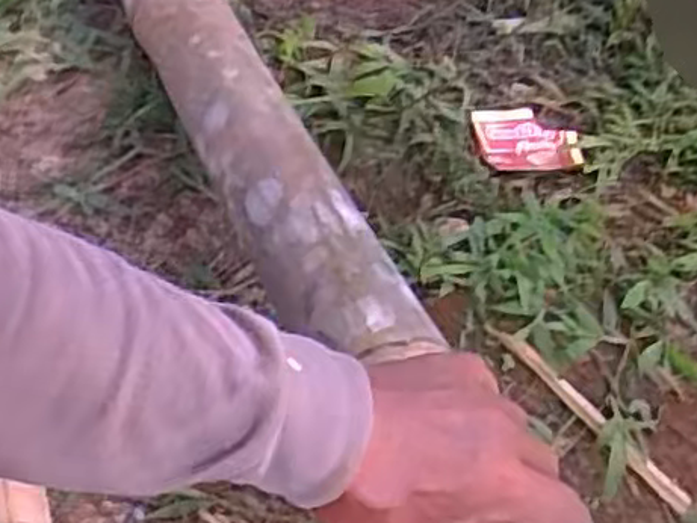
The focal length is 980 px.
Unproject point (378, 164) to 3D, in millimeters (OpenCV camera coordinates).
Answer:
(25, -81, 811)

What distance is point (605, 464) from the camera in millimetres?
653

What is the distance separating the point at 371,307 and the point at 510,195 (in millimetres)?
287

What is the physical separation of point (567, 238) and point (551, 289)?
1.88 inches

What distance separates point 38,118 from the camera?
2.685ft

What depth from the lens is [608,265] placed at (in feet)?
2.464

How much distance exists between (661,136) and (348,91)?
10.88 inches

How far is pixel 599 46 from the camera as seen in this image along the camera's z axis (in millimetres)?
945

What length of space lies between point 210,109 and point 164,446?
348 mm

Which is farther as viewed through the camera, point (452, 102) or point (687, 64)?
point (687, 64)

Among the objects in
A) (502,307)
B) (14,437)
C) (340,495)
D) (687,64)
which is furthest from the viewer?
(687,64)

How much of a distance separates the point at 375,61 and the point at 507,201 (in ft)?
0.630

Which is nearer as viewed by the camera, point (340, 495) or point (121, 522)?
point (340, 495)

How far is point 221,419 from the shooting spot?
374 mm

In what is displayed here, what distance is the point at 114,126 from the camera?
31.38 inches

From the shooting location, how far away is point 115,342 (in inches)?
14.24

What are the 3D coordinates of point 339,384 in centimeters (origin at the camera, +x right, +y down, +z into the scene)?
(-0.4, 5.2, 41.7)

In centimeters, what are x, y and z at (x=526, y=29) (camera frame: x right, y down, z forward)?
(17.6, -22.8, 95.8)

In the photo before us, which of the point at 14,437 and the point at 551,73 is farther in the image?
the point at 551,73

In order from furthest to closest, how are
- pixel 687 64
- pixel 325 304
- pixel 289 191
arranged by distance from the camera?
pixel 687 64, pixel 289 191, pixel 325 304

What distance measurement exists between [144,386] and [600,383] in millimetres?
422

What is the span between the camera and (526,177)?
0.812m

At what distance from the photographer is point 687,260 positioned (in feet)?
2.472
